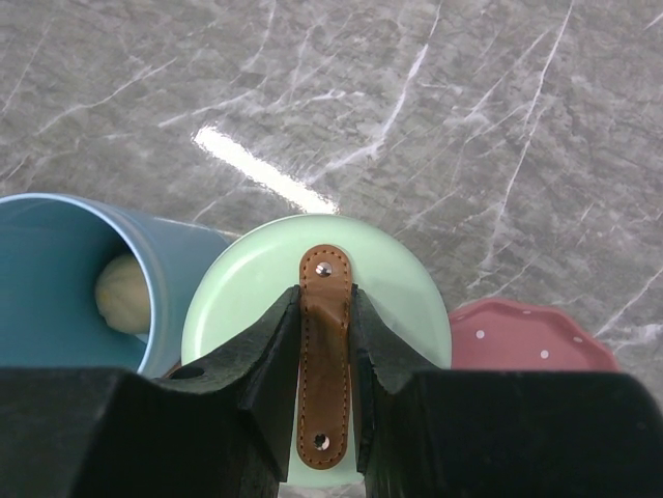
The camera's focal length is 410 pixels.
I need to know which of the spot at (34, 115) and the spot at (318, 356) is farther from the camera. spot at (34, 115)
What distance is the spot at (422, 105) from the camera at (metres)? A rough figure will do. 0.33
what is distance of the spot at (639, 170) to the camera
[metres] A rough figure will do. 0.32
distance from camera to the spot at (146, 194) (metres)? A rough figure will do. 0.33
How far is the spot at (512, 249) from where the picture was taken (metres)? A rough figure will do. 0.33
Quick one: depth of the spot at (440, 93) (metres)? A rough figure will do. 0.33
